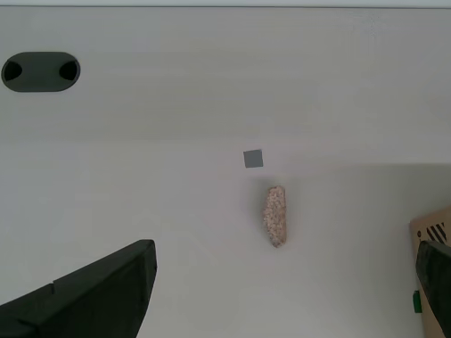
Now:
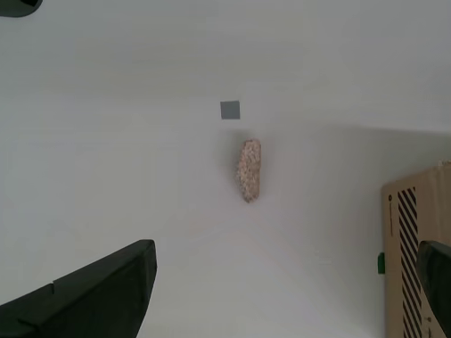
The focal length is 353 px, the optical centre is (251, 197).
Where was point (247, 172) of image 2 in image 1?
[273, 218]
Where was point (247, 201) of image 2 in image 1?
[275, 246]
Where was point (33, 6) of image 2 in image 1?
[72, 80]
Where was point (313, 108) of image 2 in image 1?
[333, 150]
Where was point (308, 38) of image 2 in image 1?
[323, 85]
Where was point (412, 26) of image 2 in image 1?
[424, 64]
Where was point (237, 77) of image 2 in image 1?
[258, 127]
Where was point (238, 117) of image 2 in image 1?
[261, 164]
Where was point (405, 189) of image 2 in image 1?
[433, 225]
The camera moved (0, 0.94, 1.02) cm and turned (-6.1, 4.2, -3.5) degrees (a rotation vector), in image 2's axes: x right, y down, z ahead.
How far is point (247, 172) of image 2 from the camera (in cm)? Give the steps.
Same point in image 1: (273, 218)
Lens distortion: small
Without the rotation = (273, 218) rotated by (6.1, -4.2, 3.5) degrees = (247, 181)
Disparity in y = 181 - 172 = 9 px, too small to triangulate
Depth ≈ 38.2 cm
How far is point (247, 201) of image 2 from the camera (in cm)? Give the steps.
Same point in image 1: (275, 246)
Lens distortion: small
Without the rotation = (275, 246) rotated by (6.1, -4.2, 3.5) degrees = (247, 209)
Disparity in y = 209 - 201 = 8 px, too small to triangulate
Depth ≈ 39.9 cm
